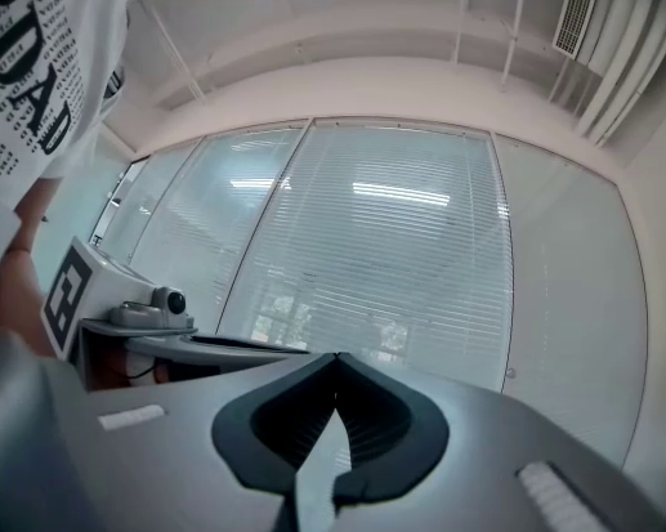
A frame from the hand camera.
[INFO] viewer distance to the spot at pixel <380, 273>: 0.645 m
[INFO] the spot at pixel <474, 276> camera range: 0.582 m
[INFO] depth of the spot at pixel <469, 296>: 0.569 m
